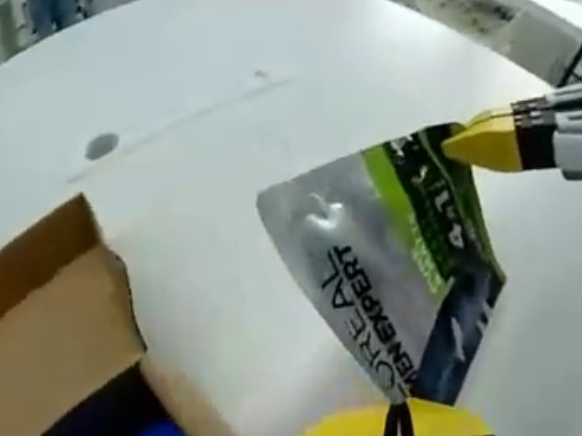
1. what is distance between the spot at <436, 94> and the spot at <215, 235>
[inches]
13.3
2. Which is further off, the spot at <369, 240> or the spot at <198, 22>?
spot at <198, 22>
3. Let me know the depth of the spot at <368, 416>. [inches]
3.5
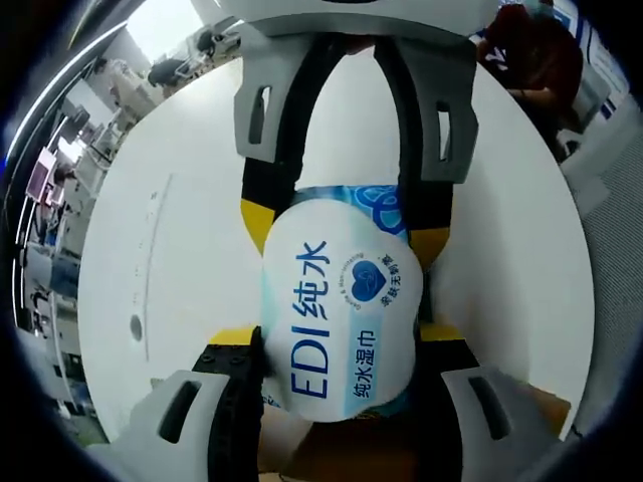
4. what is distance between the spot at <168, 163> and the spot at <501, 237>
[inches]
18.6
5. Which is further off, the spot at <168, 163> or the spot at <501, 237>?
spot at <168, 163>
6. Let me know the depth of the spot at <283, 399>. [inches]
3.0
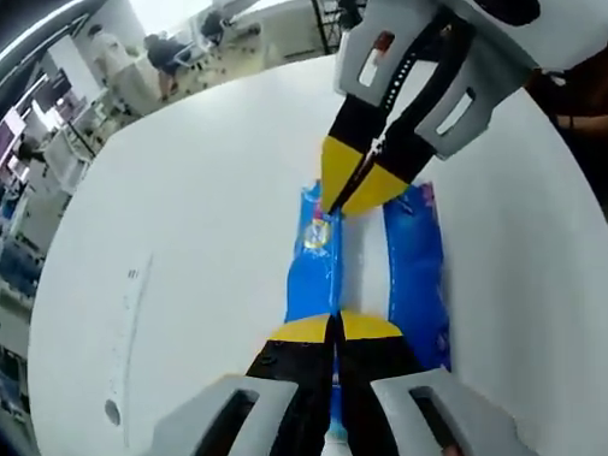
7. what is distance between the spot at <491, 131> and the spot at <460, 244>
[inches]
6.7
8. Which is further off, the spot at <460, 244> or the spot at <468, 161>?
spot at <468, 161>
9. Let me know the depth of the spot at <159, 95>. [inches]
100.3
